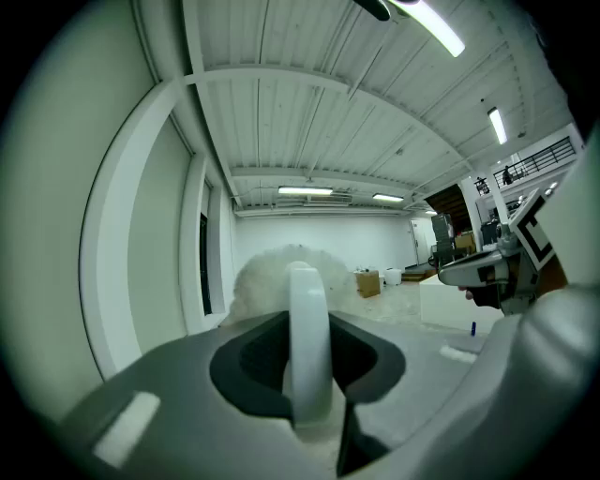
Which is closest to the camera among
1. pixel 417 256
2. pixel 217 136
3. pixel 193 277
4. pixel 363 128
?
pixel 193 277

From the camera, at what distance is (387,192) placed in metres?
3.574

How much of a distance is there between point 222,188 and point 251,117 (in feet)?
4.312

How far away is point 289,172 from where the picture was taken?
2372 mm

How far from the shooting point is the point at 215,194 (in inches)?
83.77

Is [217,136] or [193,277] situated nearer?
[193,277]

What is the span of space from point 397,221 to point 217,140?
19.375 feet

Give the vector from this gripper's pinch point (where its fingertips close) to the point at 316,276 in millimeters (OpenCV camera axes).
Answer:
(2, -31, -15)

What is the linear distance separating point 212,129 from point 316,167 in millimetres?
1805

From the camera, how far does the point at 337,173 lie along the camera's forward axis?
8.500 ft

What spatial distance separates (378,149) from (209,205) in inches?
119.59

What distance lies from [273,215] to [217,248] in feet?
6.282

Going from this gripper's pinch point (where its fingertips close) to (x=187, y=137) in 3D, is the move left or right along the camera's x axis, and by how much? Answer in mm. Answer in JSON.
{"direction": "left", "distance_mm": 1267}

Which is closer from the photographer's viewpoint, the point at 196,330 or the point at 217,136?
the point at 196,330

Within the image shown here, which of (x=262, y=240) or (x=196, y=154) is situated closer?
(x=196, y=154)

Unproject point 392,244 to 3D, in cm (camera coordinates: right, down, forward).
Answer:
(322.4, 1.0, 454.6)

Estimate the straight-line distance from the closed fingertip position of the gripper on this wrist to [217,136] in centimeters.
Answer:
209.3

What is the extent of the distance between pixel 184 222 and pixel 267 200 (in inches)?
96.71

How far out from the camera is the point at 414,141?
69.21 inches

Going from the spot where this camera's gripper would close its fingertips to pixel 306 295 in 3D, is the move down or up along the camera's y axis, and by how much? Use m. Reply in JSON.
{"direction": "up", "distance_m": 0.021}

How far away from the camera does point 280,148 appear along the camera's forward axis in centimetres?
196.2

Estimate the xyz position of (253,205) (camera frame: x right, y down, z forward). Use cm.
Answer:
(-127.0, -102.1, 363.0)

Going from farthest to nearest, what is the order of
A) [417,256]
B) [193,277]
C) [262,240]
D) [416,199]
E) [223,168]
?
1. [417,256]
2. [416,199]
3. [262,240]
4. [223,168]
5. [193,277]

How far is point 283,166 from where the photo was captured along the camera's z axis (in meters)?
2.374

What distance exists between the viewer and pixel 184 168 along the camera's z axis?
1210 mm

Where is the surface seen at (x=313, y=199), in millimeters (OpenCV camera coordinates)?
(300, -1082, 3342)

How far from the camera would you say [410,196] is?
377.5cm
